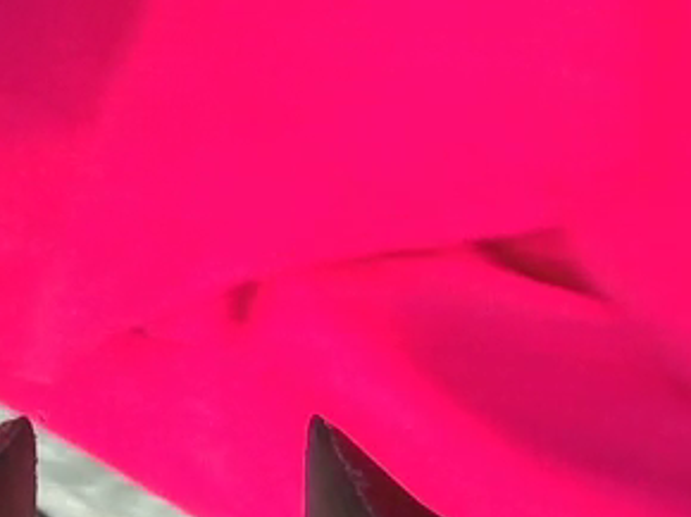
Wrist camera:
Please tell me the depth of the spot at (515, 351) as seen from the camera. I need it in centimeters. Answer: Approx. 19.3 cm
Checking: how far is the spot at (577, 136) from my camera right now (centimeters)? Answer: Approx. 17.5 cm
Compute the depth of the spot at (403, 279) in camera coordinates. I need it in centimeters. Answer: Approx. 19.4 cm
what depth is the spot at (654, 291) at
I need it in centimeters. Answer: Approx. 18.0 cm
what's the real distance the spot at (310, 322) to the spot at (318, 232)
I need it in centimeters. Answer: Approx. 2.8 cm
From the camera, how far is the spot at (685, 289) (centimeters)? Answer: Approx. 17.9 cm
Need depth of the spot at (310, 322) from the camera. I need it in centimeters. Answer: Approx. 20.3 cm
